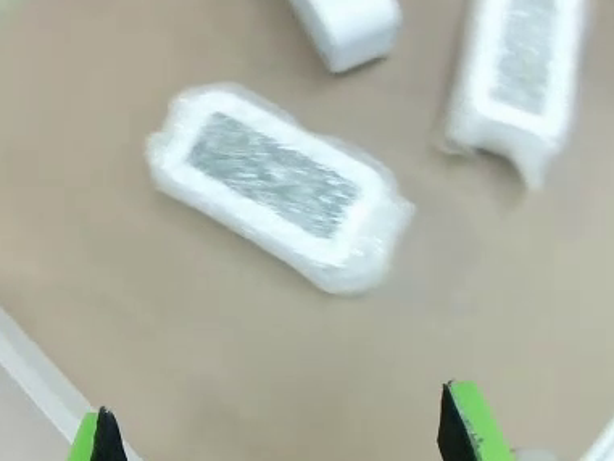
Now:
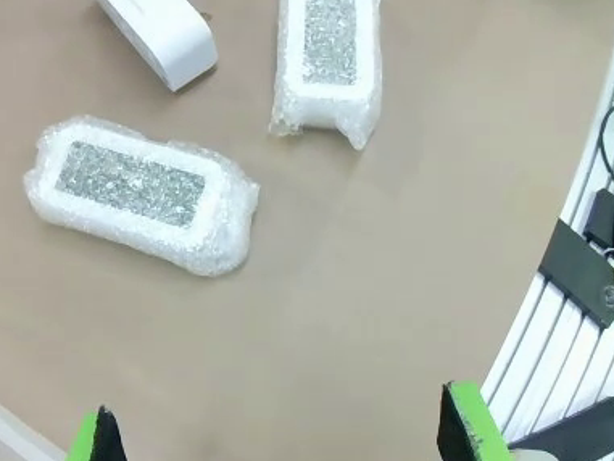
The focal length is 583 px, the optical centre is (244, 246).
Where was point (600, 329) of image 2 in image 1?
out of view
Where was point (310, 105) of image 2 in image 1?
[489, 128]
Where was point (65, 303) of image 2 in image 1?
[166, 288]
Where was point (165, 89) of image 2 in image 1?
[323, 68]
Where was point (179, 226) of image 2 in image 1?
[318, 236]
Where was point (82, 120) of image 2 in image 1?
[230, 88]
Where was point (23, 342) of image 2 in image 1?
[110, 320]
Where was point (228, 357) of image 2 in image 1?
[337, 386]
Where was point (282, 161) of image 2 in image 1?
[441, 181]
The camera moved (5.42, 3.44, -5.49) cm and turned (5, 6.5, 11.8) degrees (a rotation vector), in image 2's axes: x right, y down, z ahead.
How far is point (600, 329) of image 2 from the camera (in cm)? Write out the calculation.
Same point in image 1: out of view, so can't triangulate
Depth ≈ 56.4 cm
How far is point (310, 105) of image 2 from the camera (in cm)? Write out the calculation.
Same point in image 1: (489, 128)
Lens distortion: too large to triangulate
Depth ≈ 42.7 cm
